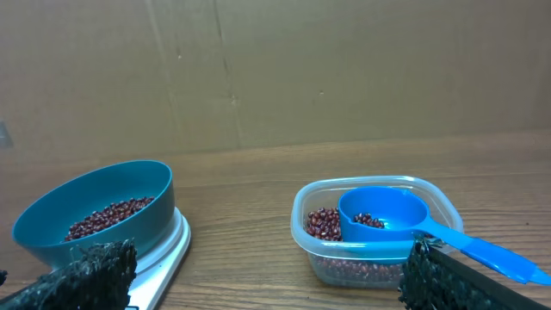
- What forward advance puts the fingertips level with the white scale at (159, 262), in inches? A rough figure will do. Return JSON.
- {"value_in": 7}
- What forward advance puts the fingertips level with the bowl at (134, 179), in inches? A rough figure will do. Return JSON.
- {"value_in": 11}
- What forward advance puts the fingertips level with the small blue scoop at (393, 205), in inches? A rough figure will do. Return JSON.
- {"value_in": 8}
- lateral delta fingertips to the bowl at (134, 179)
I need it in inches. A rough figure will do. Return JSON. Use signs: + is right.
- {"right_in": -8}
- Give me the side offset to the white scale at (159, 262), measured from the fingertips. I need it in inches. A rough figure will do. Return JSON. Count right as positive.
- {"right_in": -5}
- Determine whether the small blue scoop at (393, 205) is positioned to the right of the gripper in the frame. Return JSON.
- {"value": true}
